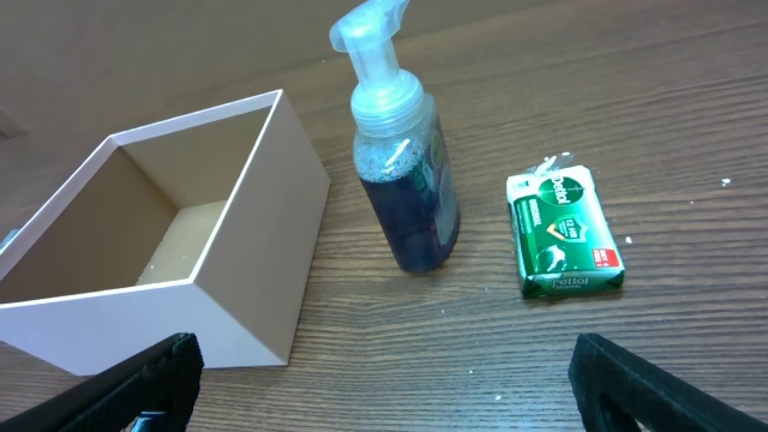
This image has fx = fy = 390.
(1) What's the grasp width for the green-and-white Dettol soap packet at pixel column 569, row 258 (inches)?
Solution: 2.1 inches
